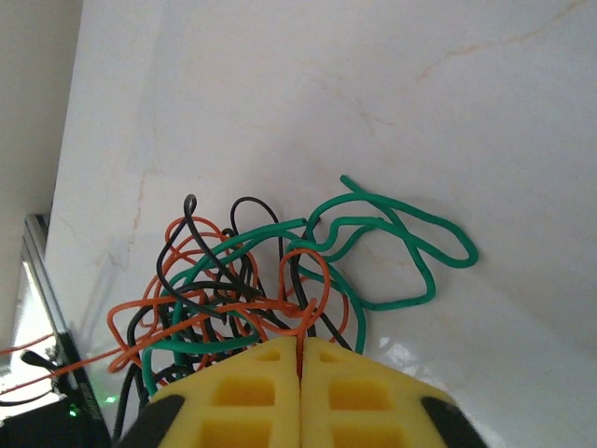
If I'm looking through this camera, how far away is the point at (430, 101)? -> It's about 4.8 inches away.
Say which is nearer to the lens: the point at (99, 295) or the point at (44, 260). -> The point at (99, 295) is in front.
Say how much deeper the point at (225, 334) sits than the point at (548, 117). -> Close to 3.6 inches.
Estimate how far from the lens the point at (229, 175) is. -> Maybe 7.8 inches.
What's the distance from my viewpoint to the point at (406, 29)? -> Its depth is about 5.0 inches.
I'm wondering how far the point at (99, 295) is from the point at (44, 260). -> It comes to 7.7 inches.
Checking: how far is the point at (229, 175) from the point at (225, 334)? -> 3.3 inches or so.
